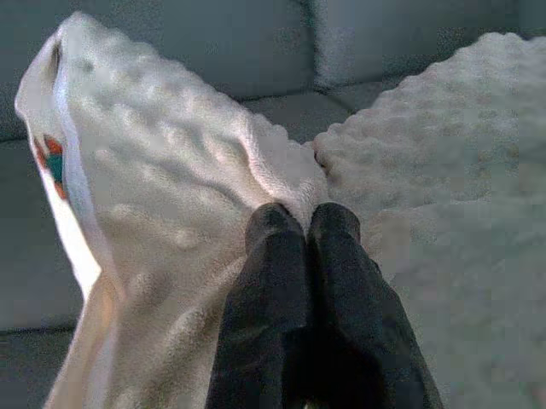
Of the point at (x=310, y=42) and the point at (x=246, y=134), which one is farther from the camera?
The point at (x=310, y=42)
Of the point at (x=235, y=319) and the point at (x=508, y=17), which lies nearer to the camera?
The point at (x=235, y=319)
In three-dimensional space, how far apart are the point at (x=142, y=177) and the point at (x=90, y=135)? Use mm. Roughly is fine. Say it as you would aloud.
Thirty-two millimetres
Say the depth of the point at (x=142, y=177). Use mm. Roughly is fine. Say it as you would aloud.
One hundred twenty-three millimetres
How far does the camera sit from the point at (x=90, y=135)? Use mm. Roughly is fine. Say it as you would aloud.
One hundred thirty-four millimetres
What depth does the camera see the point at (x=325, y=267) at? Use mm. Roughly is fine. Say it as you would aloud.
Sixty-six millimetres
